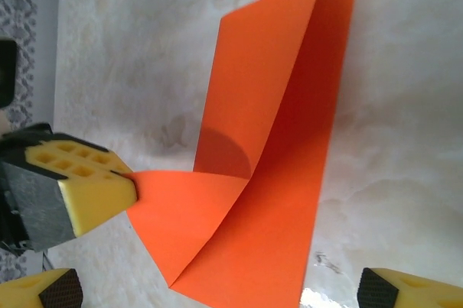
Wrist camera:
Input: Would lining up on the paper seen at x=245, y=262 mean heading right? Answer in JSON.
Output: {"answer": true}
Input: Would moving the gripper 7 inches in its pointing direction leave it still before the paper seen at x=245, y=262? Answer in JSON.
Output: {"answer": false}
